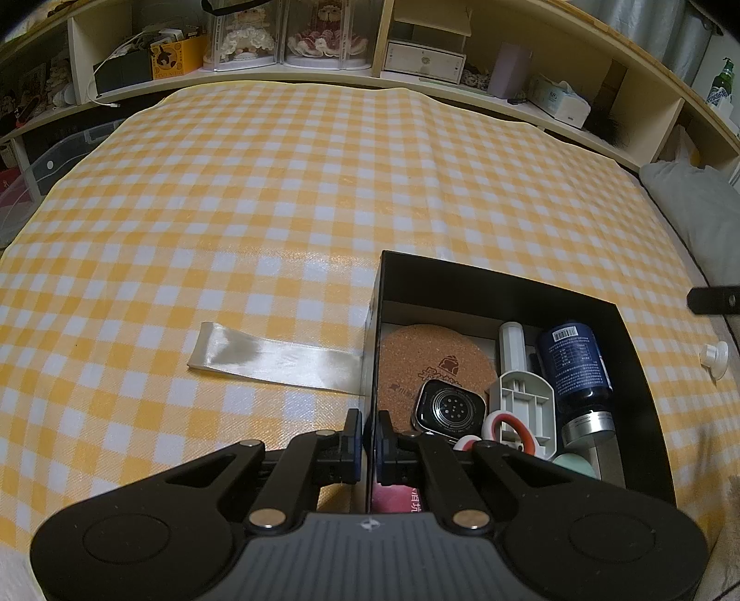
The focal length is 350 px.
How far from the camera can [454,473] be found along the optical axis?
0.252 feet

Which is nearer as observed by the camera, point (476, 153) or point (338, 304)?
point (338, 304)

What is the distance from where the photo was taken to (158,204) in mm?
289

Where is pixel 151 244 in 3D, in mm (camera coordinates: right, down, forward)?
(-199, -85, 262)

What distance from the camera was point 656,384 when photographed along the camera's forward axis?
270 millimetres

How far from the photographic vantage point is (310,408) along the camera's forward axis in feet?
0.696

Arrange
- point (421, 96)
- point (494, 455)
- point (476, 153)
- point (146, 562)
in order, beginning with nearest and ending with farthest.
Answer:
point (146, 562) → point (494, 455) → point (476, 153) → point (421, 96)

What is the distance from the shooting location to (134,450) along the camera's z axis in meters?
0.170

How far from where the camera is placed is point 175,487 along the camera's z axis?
6.4 cm

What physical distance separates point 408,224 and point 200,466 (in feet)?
0.996

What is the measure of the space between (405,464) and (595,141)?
2.843 feet

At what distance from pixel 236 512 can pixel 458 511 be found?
0.049 meters

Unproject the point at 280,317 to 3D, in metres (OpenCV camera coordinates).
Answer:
(-0.065, -0.014, 0.248)

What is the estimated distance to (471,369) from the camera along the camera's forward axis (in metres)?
0.242

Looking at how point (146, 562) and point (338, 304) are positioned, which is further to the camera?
point (338, 304)

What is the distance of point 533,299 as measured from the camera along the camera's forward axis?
0.232 metres

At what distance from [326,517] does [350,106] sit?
1.859ft
